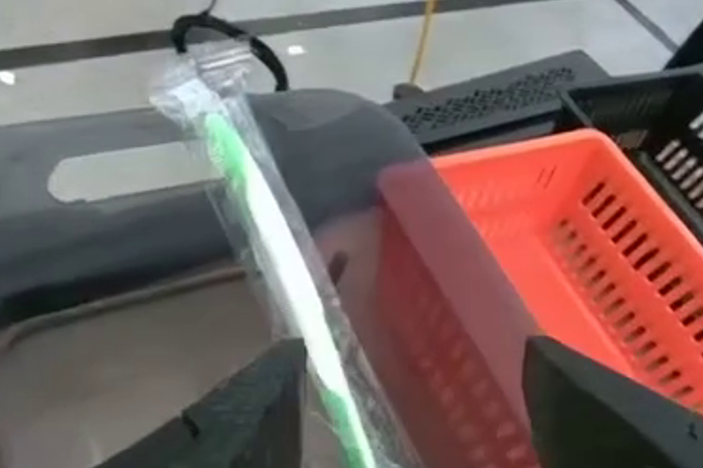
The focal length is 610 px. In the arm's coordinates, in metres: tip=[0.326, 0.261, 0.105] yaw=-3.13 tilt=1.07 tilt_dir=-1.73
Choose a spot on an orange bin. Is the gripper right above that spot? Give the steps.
Orange bin: at (624, 289)
Spot straight below the gripper: (335, 458)
Offset right in the picture ≈ 0.128 m
Offset up in the picture ≈ 0.094 m
Picture right, in the arm's axes = (cos(yaw), sin(yaw)) = (cos(-3.13), sin(-3.13)) = (-1.000, -0.012)
Picture up, in the arm's axes = (-sin(yaw), cos(yaw)) = (0.012, -1.000)
Move = offset right * picture right + offset up * picture up = 0.128 * (-1.000, -0.012) + 0.094 * (0.012, -1.000) = (-0.127, -0.096) m
Target = tip + move = (0.326, 0.261) + (-0.127, -0.096) = (0.199, 0.165) m
Distance to move = sqrt((-0.127)^2 + (-0.096)^2) = 0.159 m
Lined up (within 0.02 m)? 0.159 >= 0.02, so no
